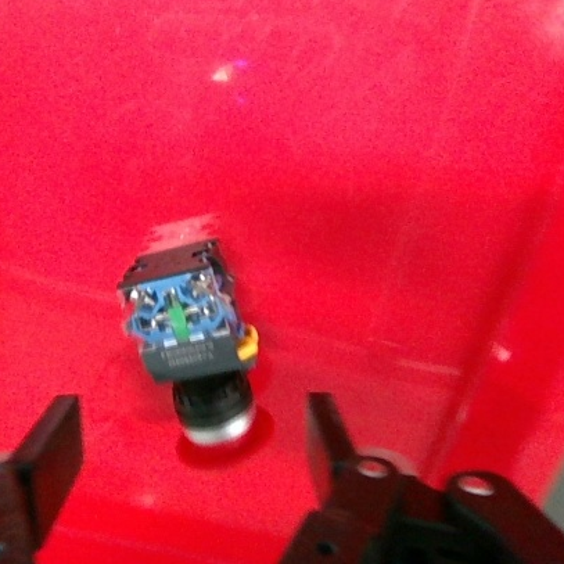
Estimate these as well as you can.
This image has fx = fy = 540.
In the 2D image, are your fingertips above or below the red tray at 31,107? below
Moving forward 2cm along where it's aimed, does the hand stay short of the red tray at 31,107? yes
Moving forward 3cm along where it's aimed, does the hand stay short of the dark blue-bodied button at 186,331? no
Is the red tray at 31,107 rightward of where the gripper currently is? no
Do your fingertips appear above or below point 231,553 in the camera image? above
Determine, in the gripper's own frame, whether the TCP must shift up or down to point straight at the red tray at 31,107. up
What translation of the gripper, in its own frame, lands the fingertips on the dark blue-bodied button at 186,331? left by 0.4cm / up by 3.0cm / forward by 1.5cm
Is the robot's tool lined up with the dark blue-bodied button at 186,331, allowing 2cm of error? no
